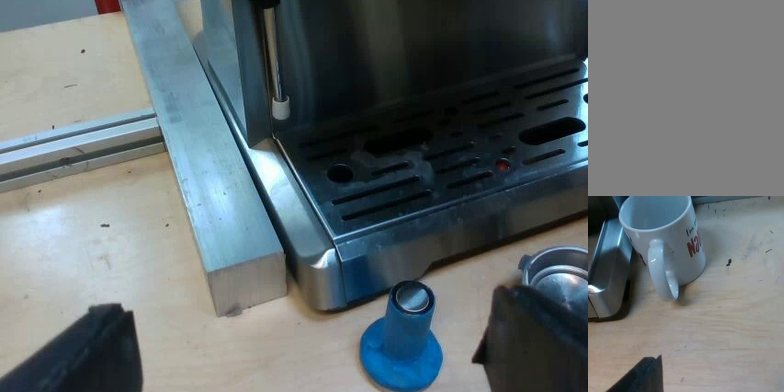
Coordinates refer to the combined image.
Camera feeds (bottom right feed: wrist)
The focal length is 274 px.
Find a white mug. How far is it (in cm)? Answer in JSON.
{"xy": [666, 236], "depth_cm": 28.5}
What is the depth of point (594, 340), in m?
0.329
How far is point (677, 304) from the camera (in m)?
0.342
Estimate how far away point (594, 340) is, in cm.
33.0
